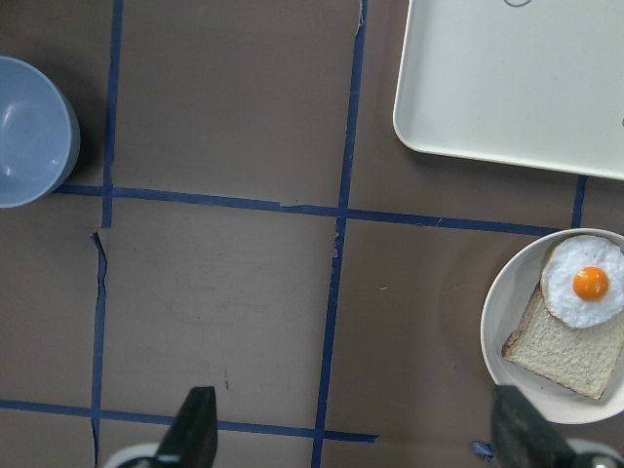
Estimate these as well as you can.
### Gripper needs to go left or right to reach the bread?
right

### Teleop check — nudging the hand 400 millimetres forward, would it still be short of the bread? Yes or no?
no

